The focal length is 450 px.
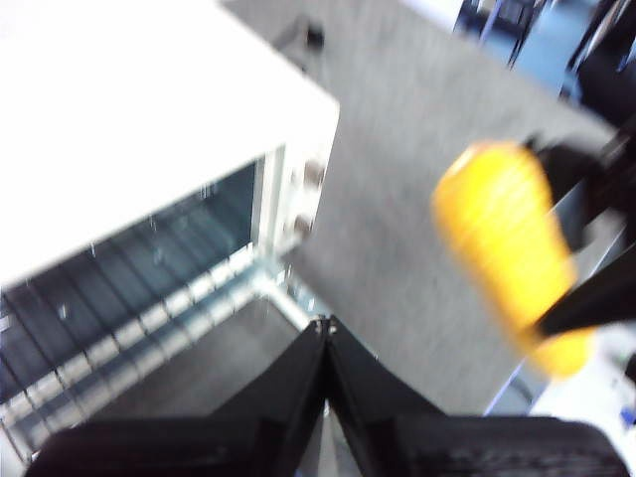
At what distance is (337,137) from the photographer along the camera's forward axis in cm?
67.8

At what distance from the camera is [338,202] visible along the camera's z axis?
60.5 centimetres

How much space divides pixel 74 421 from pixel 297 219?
0.904 feet

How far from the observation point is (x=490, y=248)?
0.568 feet

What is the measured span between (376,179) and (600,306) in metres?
0.49

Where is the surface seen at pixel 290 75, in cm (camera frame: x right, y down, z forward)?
(-3.2, -15.1, 41.6)

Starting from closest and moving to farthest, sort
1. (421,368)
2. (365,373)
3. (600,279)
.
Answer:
(365,373) → (600,279) → (421,368)

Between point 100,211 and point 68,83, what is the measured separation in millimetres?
138

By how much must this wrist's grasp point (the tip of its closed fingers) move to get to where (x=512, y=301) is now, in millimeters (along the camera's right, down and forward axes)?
(72, -5, 55)

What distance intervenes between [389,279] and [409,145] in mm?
251

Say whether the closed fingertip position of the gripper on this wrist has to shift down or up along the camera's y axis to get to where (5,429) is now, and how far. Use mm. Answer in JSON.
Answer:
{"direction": "down", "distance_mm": 121}

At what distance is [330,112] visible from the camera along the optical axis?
0.40 meters

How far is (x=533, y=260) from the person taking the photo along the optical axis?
171 millimetres

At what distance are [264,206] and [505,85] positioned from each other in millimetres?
620

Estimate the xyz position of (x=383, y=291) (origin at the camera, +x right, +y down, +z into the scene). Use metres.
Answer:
(0.068, 0.063, 0.535)

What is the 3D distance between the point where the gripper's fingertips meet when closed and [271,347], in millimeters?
362

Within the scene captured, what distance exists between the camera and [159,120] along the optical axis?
355 millimetres

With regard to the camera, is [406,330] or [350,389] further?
[406,330]

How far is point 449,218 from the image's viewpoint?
0.18 meters

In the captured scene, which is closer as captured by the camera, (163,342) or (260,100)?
(260,100)

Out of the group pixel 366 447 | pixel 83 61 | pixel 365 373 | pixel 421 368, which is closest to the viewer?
pixel 366 447

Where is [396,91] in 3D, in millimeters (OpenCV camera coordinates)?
(120, -251, 771)

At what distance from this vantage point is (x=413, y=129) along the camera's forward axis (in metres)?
0.72

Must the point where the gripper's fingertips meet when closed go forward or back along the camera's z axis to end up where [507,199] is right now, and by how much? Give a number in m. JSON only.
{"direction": "forward", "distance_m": 0.045}

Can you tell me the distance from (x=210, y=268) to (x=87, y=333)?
0.12 metres

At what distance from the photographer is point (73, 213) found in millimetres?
291
